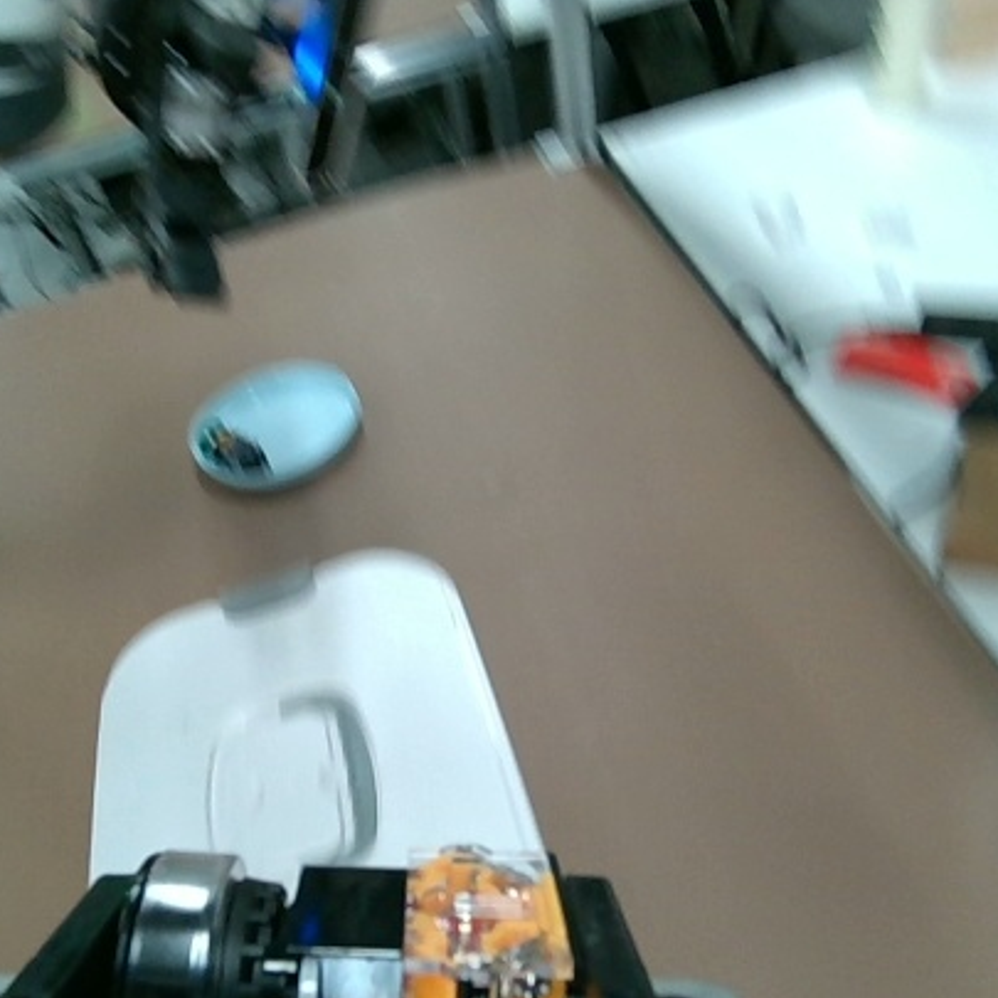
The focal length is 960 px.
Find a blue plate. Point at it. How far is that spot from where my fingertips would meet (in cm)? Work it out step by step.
Where the fingertips would meet: pixel (359, 920), depth ≈ 16.4 cm
Blue plate: pixel (287, 420), depth ≈ 102.5 cm
Forward = object depth − fingertip depth = 102.5 − 16.4 = 86.1 cm
Right of the fingertips ≈ -13.5 cm
Down from the fingertips ≈ -22.4 cm
Total distance = √(forward² + right² + down²) = √(86.1² + (-13.5)² + (-22.4)²) = 90.0 cm
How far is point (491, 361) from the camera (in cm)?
104.7
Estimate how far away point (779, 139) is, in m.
1.269
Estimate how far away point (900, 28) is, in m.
1.191
